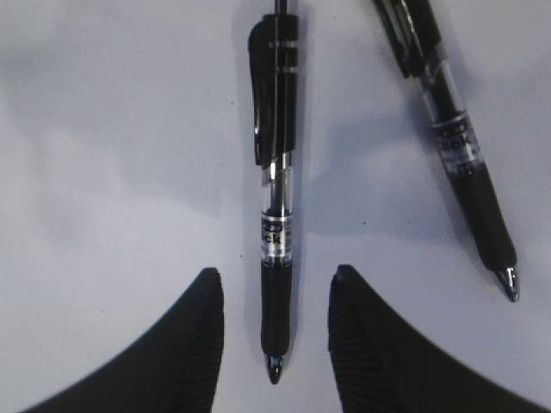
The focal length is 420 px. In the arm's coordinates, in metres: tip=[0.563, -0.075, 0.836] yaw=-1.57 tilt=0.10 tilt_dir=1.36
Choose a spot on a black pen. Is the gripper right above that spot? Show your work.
Black pen: pixel (410, 25)
Going straight down, the gripper lands at: (279, 229)
Error right in the image ≈ 0.038 m
Error up in the image ≈ 0.066 m
Image right, in the arm's axes = (cos(yaw), sin(yaw)) = (cos(-1.57), sin(-1.57)) = (0.001, -1.000)
Image up, in the arm's axes = (-sin(yaw), cos(yaw)) = (1.000, 0.001)
Move = error right × image right + error up × image up = 0.038 × (0.001, -1.000) + 0.066 × (1.000, 0.001) = (0.066, -0.038) m
Goal = tip + move = (0.563, -0.075) + (0.066, -0.038) = (0.629, -0.113) m
Length of the move = √(0.066² + (-0.038)²) = 0.076 m
Lined up (within 0.02 m)? 0.076 ≥ 0.02, so no
